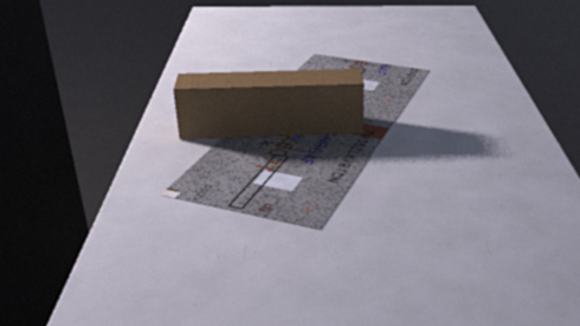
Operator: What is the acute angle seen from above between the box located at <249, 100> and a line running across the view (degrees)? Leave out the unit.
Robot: 1
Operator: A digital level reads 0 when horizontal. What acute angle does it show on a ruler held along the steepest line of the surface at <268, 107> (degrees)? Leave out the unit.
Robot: 90
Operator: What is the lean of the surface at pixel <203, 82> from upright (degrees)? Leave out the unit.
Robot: 89
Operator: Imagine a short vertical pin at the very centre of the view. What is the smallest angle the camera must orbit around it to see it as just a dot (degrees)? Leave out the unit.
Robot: 60
